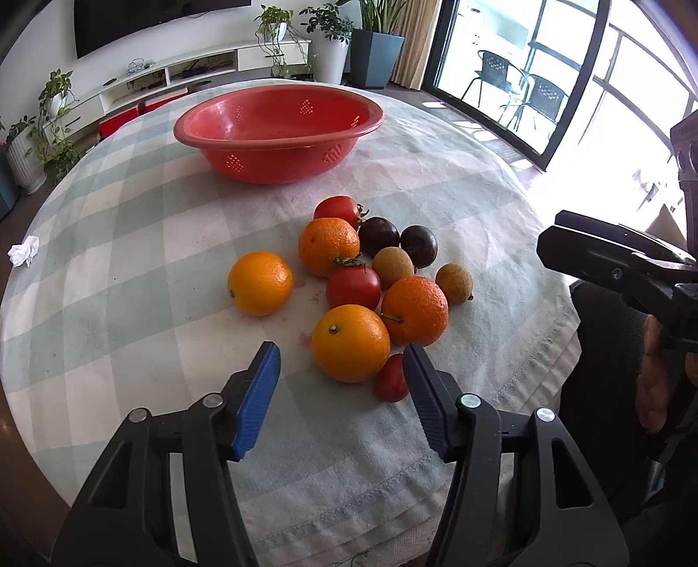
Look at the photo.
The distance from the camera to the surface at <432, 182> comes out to 10 inches.
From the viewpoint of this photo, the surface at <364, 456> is 5 inches away.
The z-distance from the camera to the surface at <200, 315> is 6 inches.
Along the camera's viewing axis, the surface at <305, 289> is 7 inches out.
